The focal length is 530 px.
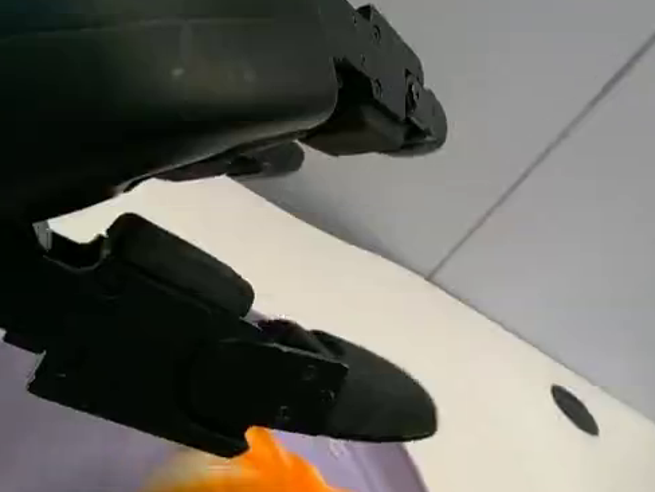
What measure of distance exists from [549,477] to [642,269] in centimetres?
20.0

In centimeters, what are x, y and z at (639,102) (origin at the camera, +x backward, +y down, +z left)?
(-37.8, -10.5, -22.8)

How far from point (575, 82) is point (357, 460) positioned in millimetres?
307

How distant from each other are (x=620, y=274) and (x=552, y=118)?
152 mm

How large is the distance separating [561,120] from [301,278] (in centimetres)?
22.9

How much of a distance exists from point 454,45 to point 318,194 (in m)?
0.160

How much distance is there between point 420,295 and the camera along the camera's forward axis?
45.6 centimetres

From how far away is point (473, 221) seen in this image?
44.4 cm

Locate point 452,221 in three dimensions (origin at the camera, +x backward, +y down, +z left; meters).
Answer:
(-0.447, -0.021, -0.107)

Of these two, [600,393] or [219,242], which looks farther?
[600,393]

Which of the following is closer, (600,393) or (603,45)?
(603,45)

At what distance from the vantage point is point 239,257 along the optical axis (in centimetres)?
35.0

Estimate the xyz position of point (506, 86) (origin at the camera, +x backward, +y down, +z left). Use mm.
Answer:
(-391, -119, -134)

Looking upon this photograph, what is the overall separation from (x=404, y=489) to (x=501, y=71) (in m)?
0.297

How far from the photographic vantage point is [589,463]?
0.390 metres

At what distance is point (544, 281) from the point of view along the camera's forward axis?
18.00 inches

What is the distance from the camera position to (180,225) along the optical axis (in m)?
0.336

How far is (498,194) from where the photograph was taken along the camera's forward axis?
16.90 inches

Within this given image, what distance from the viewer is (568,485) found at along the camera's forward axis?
349mm

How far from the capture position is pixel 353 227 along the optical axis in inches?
18.28
